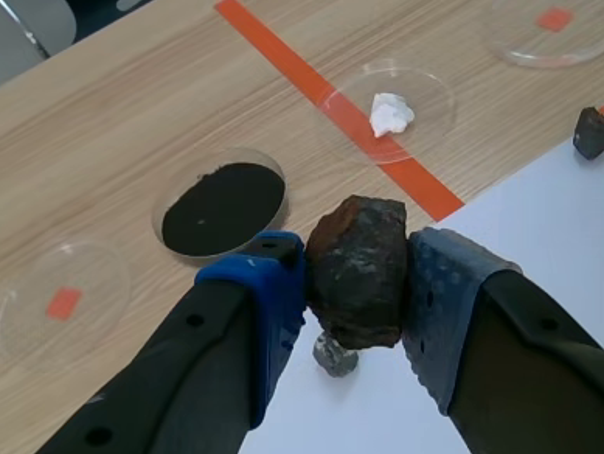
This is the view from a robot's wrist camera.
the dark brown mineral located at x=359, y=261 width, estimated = 1in
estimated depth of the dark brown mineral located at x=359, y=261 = 5in
